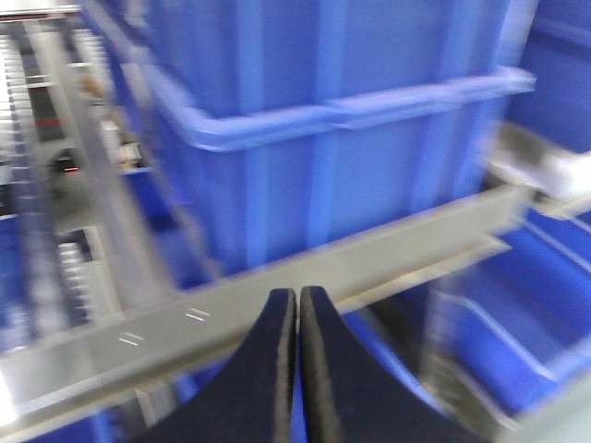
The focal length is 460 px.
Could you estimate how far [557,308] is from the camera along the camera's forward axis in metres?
1.045

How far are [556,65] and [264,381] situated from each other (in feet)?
2.232

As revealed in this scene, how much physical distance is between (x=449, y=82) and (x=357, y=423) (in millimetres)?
455

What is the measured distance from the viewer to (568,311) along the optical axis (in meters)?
1.032

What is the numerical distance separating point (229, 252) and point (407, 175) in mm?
211

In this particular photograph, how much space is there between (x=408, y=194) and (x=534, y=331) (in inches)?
27.98

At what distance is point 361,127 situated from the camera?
1.377 ft

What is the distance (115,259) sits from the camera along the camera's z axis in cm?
45.4

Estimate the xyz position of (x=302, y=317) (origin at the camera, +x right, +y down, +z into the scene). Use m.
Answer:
(0.002, 0.024, 0.101)

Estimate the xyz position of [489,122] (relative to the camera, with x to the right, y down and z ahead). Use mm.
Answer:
(220, -96, 518)

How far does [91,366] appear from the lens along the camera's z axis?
0.405 metres

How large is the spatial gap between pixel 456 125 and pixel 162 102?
30.5cm

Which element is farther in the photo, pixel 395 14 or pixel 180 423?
pixel 395 14

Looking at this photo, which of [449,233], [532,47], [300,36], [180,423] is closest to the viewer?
[180,423]

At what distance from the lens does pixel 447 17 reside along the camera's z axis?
0.422m

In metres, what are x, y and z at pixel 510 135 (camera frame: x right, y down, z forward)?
(0.324, -0.108, 0.690)

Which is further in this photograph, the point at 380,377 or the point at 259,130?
the point at 259,130

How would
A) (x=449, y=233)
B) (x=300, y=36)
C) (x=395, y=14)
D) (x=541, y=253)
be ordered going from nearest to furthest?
(x=300, y=36)
(x=395, y=14)
(x=449, y=233)
(x=541, y=253)

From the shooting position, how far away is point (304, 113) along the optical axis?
1.269 ft

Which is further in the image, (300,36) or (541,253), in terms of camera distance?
(541,253)

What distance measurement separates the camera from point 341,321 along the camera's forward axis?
0.096 m

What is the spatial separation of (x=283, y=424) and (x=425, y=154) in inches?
18.15

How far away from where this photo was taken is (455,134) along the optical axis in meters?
0.503
